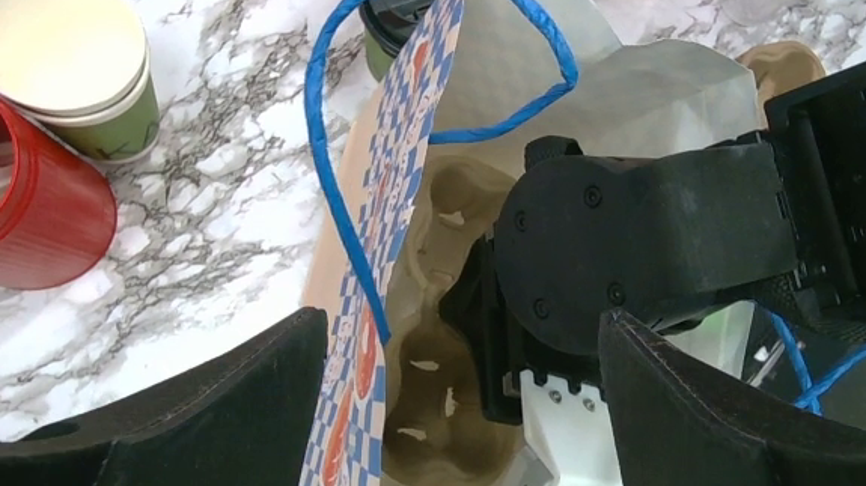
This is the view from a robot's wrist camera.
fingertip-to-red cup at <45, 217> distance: 31.5 cm
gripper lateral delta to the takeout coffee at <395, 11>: 5.5 cm to the left
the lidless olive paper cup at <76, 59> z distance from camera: 34.0 cm
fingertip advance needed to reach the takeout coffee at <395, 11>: 30.0 cm
